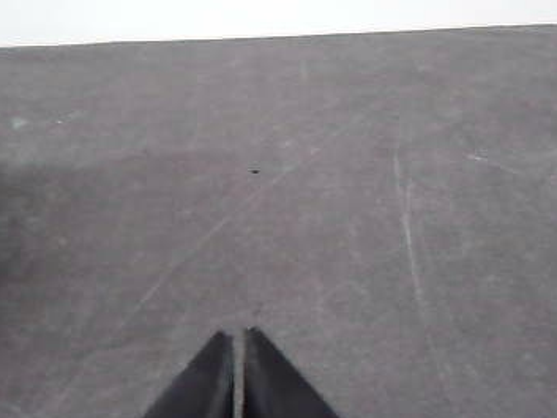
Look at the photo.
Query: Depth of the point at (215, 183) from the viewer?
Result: 18in.
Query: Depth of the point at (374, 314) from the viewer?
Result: 14in.
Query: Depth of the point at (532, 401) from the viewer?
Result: 12in.
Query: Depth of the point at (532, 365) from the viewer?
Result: 12in.
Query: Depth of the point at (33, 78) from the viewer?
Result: 24in.
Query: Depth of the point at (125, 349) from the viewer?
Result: 13in.
